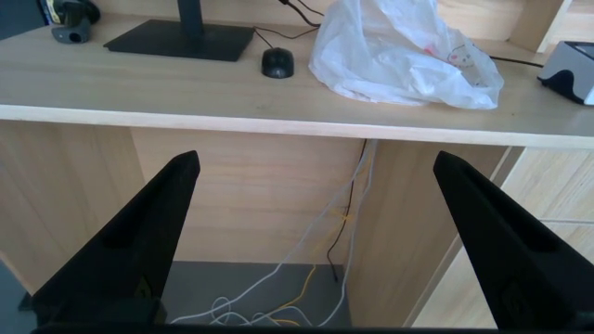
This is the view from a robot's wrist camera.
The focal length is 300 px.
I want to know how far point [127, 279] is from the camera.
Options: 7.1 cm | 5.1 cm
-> 7.1 cm
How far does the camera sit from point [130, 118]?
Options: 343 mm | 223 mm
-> 343 mm
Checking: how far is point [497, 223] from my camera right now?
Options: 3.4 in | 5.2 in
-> 3.4 in
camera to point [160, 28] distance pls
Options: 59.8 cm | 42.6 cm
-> 59.8 cm
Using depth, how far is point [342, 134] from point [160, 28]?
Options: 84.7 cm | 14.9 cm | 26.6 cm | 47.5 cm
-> 47.5 cm
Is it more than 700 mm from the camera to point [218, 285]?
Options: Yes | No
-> Yes
